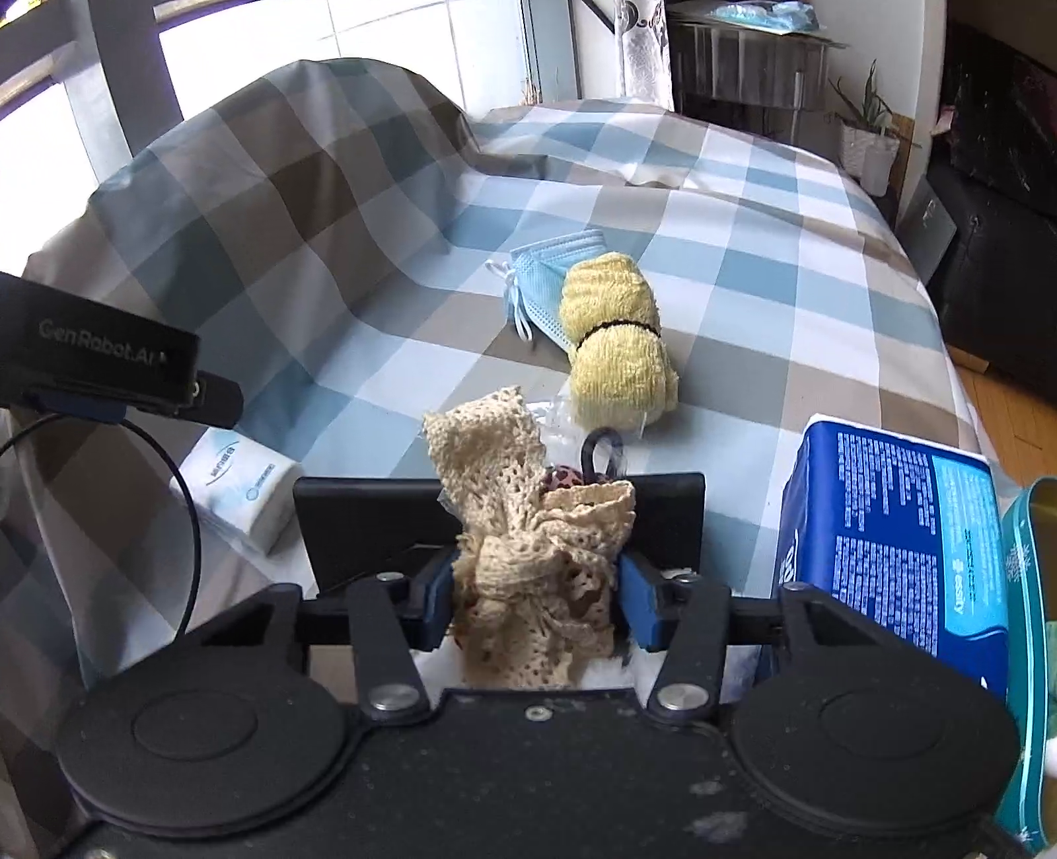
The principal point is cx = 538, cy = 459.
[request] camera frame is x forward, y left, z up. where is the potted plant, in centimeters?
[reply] [69.5, -65.5, 61.0]
